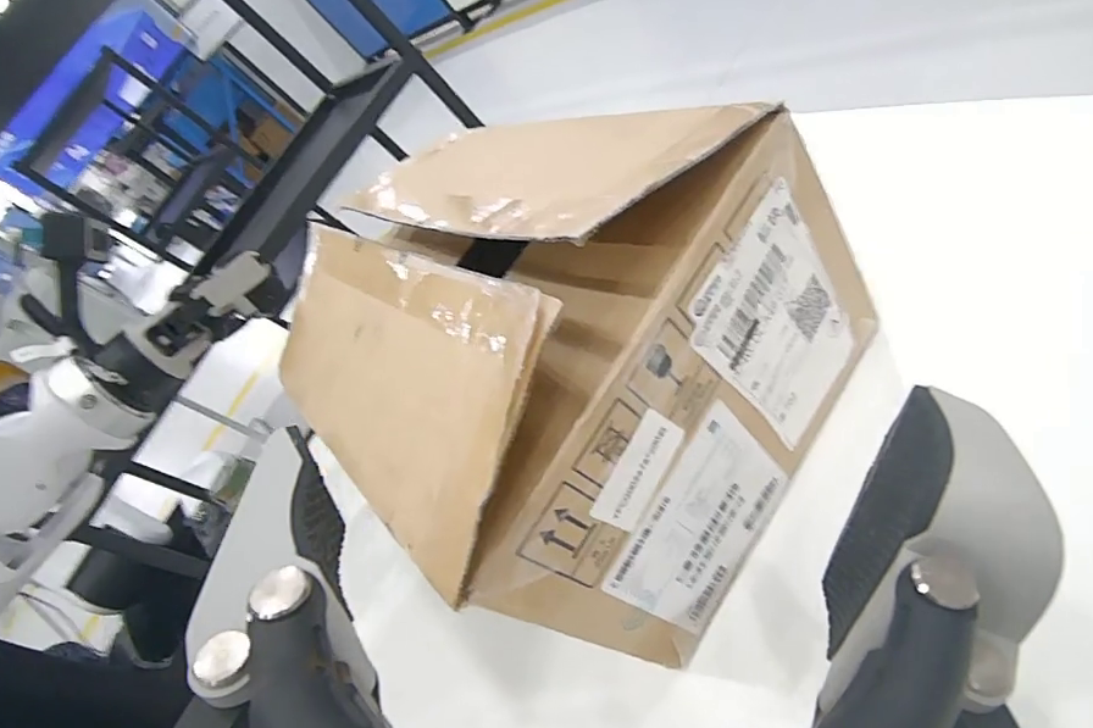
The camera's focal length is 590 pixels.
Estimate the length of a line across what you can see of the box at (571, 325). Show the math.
Actual size ~ 22.6 cm
Opposite edges: (428, 578), (693, 110)
Size in pixels = sqrt((693 - 428)**2 + (578 - 110)**2) = 538 px
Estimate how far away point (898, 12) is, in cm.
141.7
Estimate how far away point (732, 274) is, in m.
0.25
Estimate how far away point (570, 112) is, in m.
2.21
